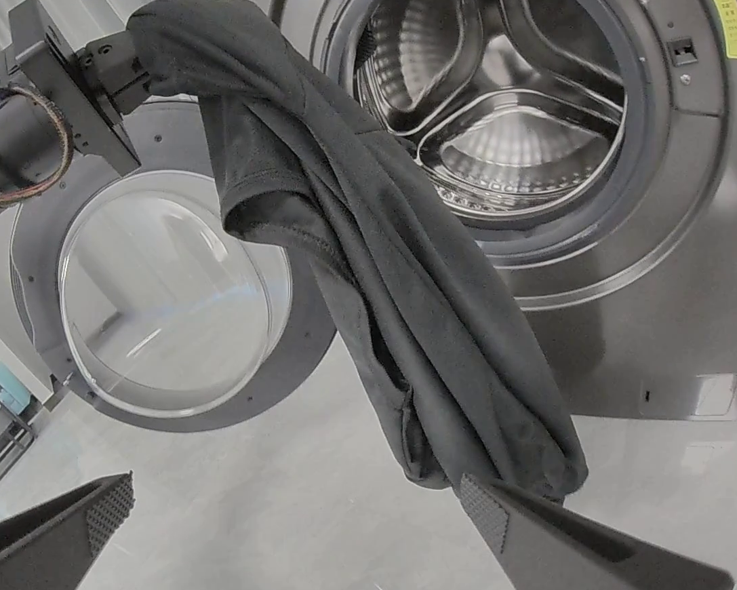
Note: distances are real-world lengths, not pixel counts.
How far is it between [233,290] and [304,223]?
0.840 feet

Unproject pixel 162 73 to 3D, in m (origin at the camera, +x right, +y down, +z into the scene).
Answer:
(-0.102, -0.119, 0.144)

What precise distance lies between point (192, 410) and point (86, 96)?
338 mm

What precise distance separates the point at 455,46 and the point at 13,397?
3693 millimetres

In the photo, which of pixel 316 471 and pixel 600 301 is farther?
pixel 316 471

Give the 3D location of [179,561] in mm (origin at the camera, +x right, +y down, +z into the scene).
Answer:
(-378, 588, 570)

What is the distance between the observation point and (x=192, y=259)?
0.36m

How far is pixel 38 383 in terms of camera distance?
2.02m

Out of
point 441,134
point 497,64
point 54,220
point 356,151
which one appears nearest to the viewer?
point 356,151

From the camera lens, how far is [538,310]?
16.52 inches

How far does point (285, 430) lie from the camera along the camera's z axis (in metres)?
0.80

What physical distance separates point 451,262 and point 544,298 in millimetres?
287

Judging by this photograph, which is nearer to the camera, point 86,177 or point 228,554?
point 86,177

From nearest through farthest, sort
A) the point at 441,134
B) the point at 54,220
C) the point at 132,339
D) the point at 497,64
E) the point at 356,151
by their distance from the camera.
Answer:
the point at 356,151 < the point at 54,220 < the point at 132,339 < the point at 497,64 < the point at 441,134

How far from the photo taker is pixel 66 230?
317mm

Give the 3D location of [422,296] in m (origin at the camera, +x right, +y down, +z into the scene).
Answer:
(0.028, 0.001, 0.183)

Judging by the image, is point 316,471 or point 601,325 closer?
point 601,325

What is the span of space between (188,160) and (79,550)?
394 mm

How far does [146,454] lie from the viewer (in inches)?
37.52

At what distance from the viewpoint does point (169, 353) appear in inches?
16.34

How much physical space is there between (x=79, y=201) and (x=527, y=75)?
2.167ft

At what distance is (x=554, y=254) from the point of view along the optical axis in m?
0.37

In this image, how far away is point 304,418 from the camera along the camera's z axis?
81.1 centimetres
